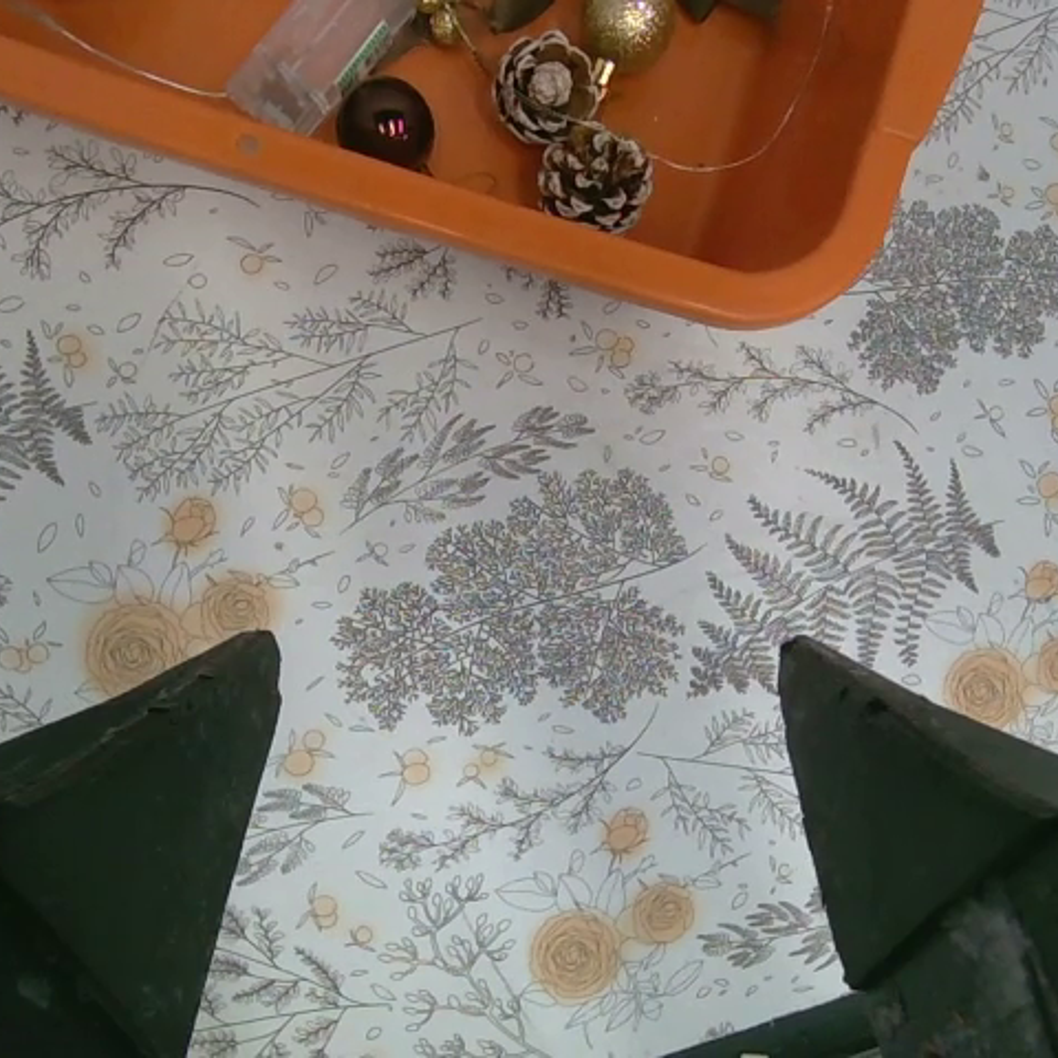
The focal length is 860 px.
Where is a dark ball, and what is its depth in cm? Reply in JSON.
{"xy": [386, 120], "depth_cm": 31.4}
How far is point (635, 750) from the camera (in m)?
0.37
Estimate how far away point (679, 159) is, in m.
0.36
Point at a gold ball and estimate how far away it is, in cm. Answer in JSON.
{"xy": [622, 42], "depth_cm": 32.9}
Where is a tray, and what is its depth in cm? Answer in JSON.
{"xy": [754, 243], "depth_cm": 31.7}
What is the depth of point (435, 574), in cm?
35.5
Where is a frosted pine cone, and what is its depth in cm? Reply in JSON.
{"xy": [543, 89], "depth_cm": 31.3}
